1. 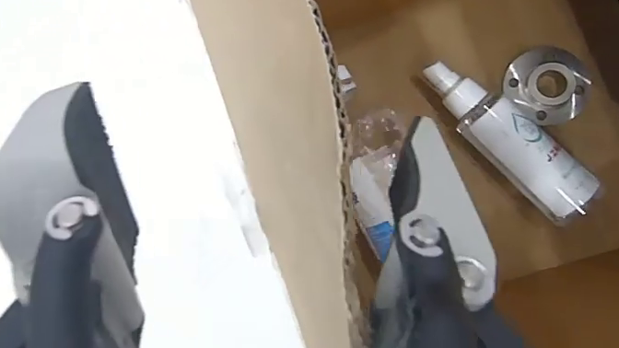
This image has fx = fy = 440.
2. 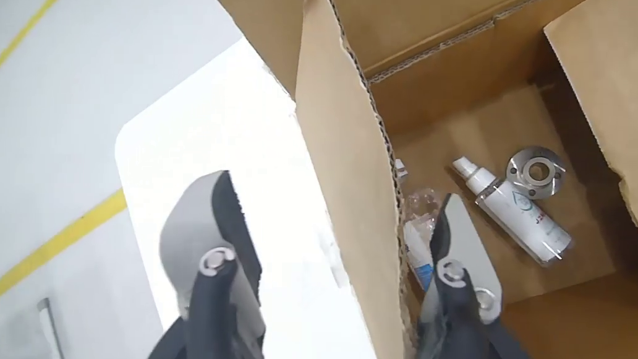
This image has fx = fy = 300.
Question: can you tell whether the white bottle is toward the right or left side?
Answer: right

